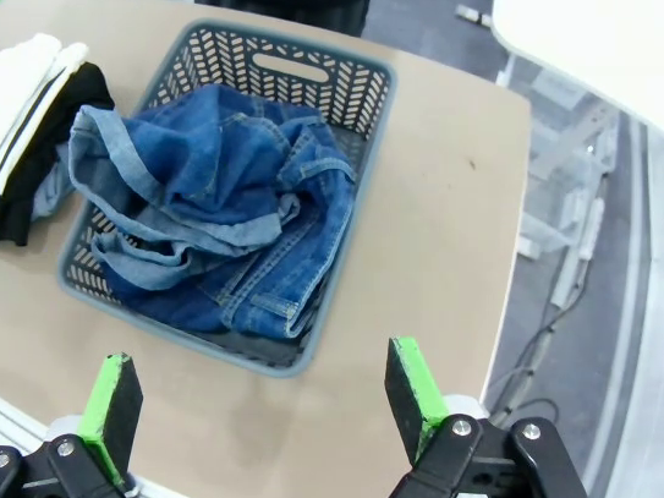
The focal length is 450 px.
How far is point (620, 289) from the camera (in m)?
1.315
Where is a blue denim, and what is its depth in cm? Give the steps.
Pixel: (218, 207)
Opposite edges: (89, 199), (347, 219)
Size in pixels = √((347 − 89)² + (219 − 199)²) = 259 px
True size ≈ 20.5 cm
Distance from the camera = focal length × true size ÷ size in pixels = 450 × 20.5 ÷ 259 = 35.6 cm
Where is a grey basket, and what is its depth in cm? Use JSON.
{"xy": [215, 52], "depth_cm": 45.4}
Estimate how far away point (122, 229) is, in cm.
35.2
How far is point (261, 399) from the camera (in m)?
0.427
